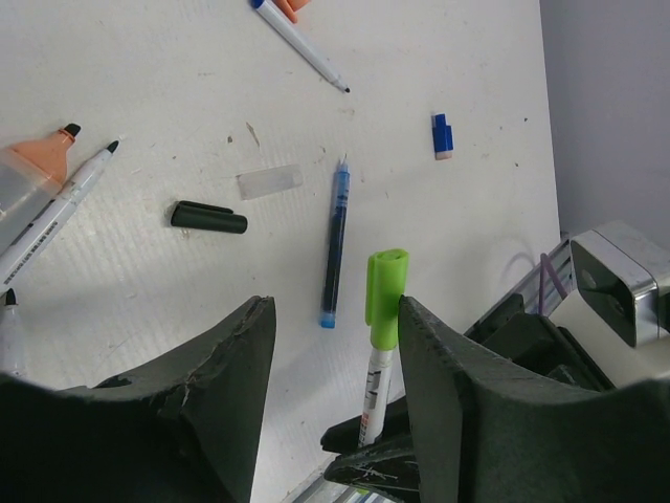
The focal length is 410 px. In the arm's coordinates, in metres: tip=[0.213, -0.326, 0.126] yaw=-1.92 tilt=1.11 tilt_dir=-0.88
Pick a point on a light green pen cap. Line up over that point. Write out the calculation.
Light green pen cap: pixel (387, 266)
Going straight down, the gripper lands at: (198, 288)
Gap right in the picture ≈ 0.007 m
Gap up in the picture ≈ 0.014 m
Picture right, in the arm's axes = (cos(yaw), sin(yaw)) = (cos(-1.92), sin(-1.92)) = (-0.342, -0.940)
Picture up, in the arm's axes = (-sin(yaw), cos(yaw)) = (0.940, -0.342)
Move = gap right × picture right + gap up × picture up = 0.007 × (-0.342, -0.940) + 0.014 × (0.940, -0.342) = (0.011, -0.011) m
Target = tip + move = (0.213, -0.326) + (0.011, -0.011) = (0.224, -0.337) m
Length of the move = √(0.011² + (-0.011)²) = 0.016 m
Lined up before the move (within 0.02 m)? 0.016 < 0.02, so yes
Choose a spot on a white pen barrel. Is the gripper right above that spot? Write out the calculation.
White pen barrel: pixel (378, 383)
Going straight down, the gripper lands at: (198, 288)
Gap right in the picture ≈ 0.028 m
Gap up in the picture ≈ -0.035 m
Picture right, in the arm's axes = (cos(yaw), sin(yaw)) = (cos(-1.92), sin(-1.92)) = (-0.342, -0.940)
Picture up, in the arm's axes = (-sin(yaw), cos(yaw)) = (0.940, -0.342)
Move = gap right × picture right + gap up × picture up = 0.028 × (-0.342, -0.940) + (-0.035) × (0.940, -0.342) = (-0.042, -0.014) m
Target = tip + move = (0.213, -0.326) + (-0.042, -0.014) = (0.171, -0.340) m
Length of the move = √((-0.042)² + (-0.014)²) = 0.044 m
Lined up (within 0.02 m)? 0.044 ≥ 0.02, so no
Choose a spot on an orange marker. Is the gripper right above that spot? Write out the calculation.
Orange marker: pixel (34, 167)
Going straight down, the gripper lands at: (198, 288)
Gap right in the picture ≈ -0.077 m
Gap up in the picture ≈ 0.053 m
Picture right, in the arm's axes = (cos(yaw), sin(yaw)) = (cos(-1.92), sin(-1.92)) = (-0.342, -0.940)
Picture up, in the arm's axes = (-sin(yaw), cos(yaw)) = (0.940, -0.342)
Move = gap right × picture right + gap up × picture up = -0.077 × (-0.342, -0.940) + 0.053 × (0.940, -0.342) = (0.076, 0.054) m
Target = tip + move = (0.213, -0.326) + (0.076, 0.054) = (0.289, -0.272) m
Length of the move = √(0.076² + 0.054²) = 0.093 m
Lined up (within 0.02 m)? 0.093 ≥ 0.02, so no
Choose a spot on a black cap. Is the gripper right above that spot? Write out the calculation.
Black cap: pixel (190, 215)
Going straight down, the gripper lands at: (198, 288)
Gap right in the picture ≈ -0.009 m
Gap up in the picture ≈ 0.039 m
Picture right, in the arm's axes = (cos(yaw), sin(yaw)) = (cos(-1.92), sin(-1.92)) = (-0.342, -0.940)
Picture up, in the arm's axes = (-sin(yaw), cos(yaw)) = (0.940, -0.342)
Move = gap right × picture right + gap up × picture up = -0.009 × (-0.342, -0.940) + 0.039 × (0.940, -0.342) = (0.040, -0.005) m
Target = tip + move = (0.213, -0.326) + (0.040, -0.005) = (0.253, -0.331) m
Length of the move = √(0.040² + (-0.005)²) = 0.040 m
Lined up (within 0.02 m)? 0.040 ≥ 0.02, so no
